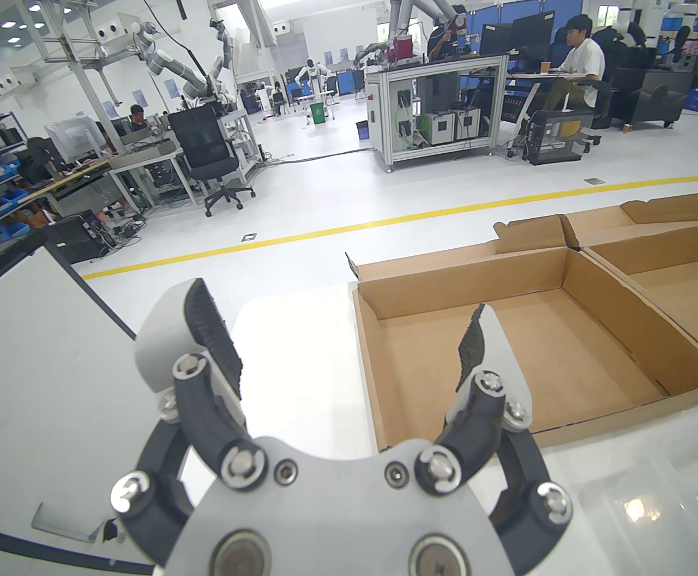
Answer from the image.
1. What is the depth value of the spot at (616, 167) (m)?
Looks like 2.187 metres.
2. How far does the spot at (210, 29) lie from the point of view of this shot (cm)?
Its depth is about 339.0 centimetres.
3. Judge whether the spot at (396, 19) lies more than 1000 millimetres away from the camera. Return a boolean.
True
